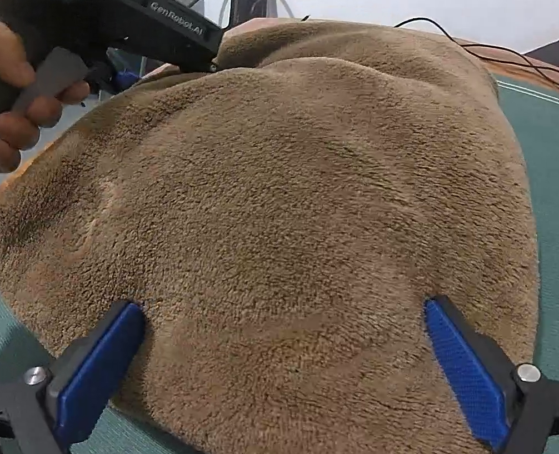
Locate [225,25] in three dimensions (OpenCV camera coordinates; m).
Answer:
(-0.352, -1.301, 1.930)

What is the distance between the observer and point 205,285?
0.346 feet

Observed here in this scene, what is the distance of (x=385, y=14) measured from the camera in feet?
4.97

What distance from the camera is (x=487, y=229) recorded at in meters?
0.11

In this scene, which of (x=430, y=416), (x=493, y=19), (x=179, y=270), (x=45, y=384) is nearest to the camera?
(x=45, y=384)

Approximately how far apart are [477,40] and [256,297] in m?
1.94

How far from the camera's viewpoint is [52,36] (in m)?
0.12

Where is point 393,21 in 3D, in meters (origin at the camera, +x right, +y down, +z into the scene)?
(0.618, -1.095, 1.531)

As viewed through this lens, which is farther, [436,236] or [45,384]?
[436,236]

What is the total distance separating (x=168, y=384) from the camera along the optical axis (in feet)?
0.32

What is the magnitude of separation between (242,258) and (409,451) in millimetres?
80

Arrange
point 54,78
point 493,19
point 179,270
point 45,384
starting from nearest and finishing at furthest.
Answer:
point 45,384, point 179,270, point 54,78, point 493,19

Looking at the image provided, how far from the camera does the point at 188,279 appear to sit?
0.11 m

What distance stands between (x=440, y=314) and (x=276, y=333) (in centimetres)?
5.0

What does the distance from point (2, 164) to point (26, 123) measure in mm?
28

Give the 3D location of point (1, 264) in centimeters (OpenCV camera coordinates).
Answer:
(-11.6, 1.8, 10.8)

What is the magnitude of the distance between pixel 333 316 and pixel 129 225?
0.247 ft

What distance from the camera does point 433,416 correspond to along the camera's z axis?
8.5 centimetres

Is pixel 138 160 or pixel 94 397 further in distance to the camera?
pixel 138 160

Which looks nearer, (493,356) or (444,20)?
(493,356)

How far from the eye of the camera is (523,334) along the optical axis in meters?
0.10

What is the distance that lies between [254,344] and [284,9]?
209.2 cm

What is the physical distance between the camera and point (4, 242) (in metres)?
0.11
